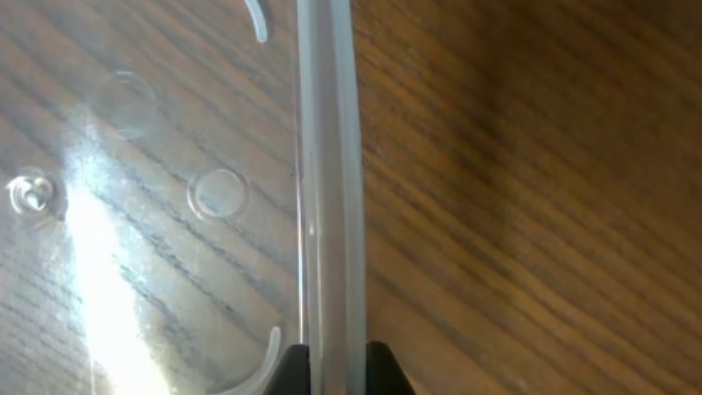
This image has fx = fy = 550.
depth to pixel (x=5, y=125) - 0.165 metres
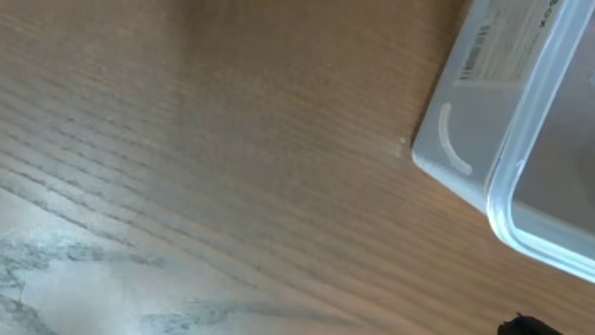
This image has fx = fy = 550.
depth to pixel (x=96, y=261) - 0.259 metres
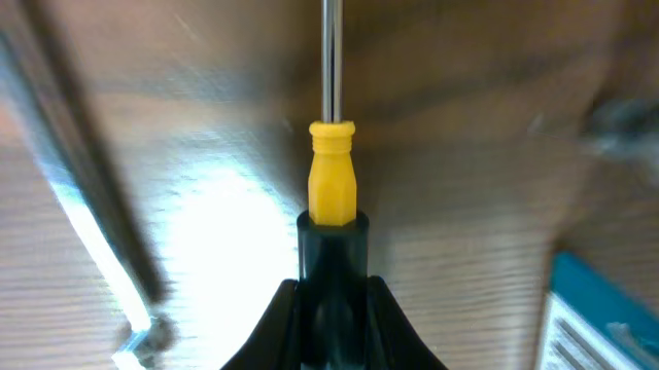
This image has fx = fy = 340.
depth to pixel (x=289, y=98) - 0.098 metres
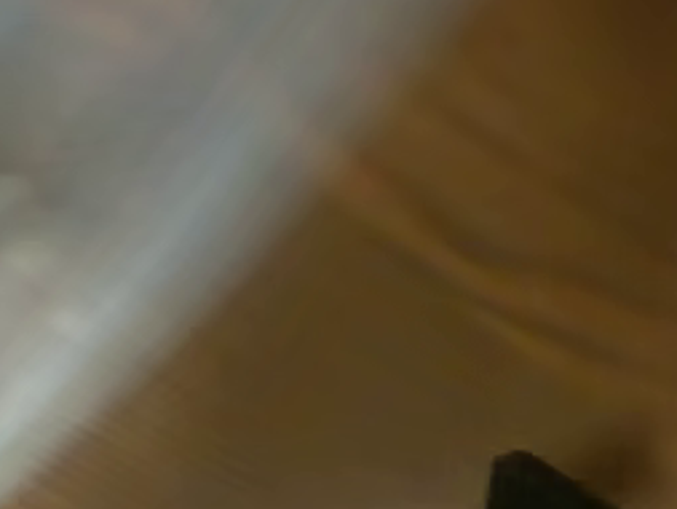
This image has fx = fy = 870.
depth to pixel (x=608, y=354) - 0.361 metres
